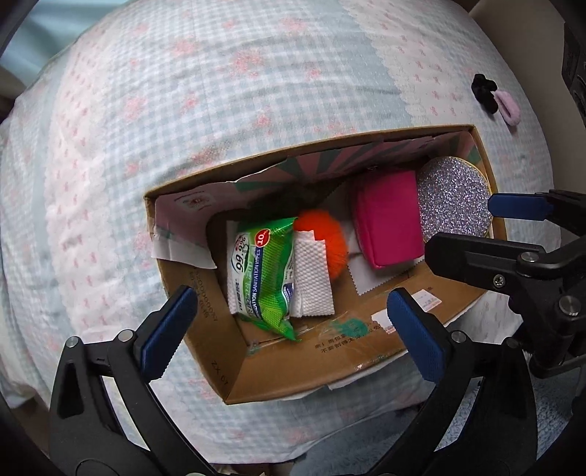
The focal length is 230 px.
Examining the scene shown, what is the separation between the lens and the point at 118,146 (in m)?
0.223

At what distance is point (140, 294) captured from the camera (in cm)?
22.2

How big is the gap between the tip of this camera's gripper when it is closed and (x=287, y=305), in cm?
6.8

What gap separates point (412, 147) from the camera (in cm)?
18.6

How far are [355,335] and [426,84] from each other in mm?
374

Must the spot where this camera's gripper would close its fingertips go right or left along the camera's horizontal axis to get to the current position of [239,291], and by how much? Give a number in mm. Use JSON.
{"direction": "left", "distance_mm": 49}

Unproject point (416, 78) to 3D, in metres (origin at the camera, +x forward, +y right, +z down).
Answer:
(0.263, 0.195, -0.233)

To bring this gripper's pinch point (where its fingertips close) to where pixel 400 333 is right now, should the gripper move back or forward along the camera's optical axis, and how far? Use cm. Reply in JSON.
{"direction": "back", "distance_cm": 3.8}

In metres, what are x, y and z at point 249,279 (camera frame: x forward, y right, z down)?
(0.179, -0.036, 0.046)

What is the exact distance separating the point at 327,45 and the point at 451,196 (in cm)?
26.6

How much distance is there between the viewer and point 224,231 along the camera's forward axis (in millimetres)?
224

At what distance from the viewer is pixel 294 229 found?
184 millimetres

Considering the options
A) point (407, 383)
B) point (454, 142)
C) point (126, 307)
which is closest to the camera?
point (454, 142)

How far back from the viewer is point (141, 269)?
223 millimetres

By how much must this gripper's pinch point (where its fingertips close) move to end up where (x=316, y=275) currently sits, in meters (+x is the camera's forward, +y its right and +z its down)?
(0.059, 0.019, 0.009)

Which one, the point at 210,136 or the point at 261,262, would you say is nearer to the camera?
the point at 261,262

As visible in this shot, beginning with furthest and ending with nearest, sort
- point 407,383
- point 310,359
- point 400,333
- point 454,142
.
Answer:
point 407,383 > point 454,142 > point 310,359 > point 400,333

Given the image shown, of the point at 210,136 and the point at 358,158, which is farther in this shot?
the point at 210,136

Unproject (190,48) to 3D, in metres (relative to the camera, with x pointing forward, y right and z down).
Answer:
(0.232, -0.154, -0.262)

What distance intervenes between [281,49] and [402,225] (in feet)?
0.904

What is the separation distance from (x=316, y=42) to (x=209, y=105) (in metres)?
0.182

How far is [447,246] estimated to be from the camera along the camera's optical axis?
79 mm

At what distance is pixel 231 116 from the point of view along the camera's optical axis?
0.238 m

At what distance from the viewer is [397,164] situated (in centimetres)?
24.2

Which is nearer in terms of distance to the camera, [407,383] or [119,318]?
[119,318]

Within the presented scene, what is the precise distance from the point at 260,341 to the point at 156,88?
35.5 centimetres

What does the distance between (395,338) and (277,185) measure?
169mm
